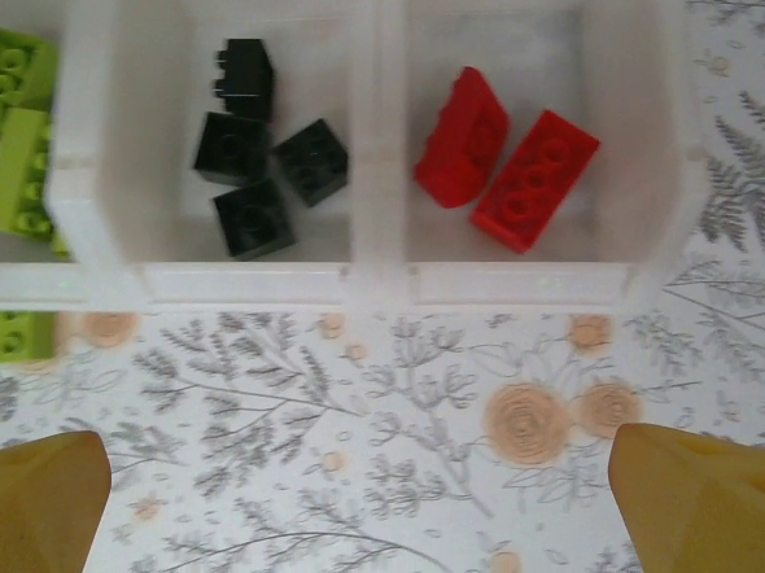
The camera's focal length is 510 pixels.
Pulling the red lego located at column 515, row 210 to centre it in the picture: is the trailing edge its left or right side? right
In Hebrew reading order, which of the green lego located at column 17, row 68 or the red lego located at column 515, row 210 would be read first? the red lego
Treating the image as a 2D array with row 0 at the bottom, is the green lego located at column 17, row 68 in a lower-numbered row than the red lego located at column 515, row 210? no
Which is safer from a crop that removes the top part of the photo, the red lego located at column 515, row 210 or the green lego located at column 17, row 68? the red lego
